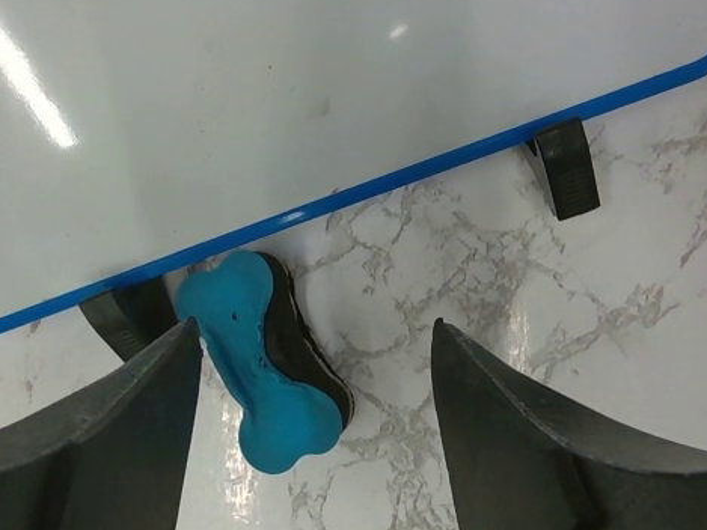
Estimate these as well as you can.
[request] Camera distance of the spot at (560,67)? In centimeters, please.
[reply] 20.5 centimeters
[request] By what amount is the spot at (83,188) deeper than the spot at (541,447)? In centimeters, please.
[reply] 15.1 centimeters
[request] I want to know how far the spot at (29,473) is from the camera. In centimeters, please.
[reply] 6.1 centimeters
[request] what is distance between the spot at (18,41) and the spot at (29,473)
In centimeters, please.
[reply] 22.0 centimeters
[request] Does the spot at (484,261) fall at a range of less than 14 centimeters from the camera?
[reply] no
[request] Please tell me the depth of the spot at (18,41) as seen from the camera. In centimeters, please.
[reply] 22.3 centimeters
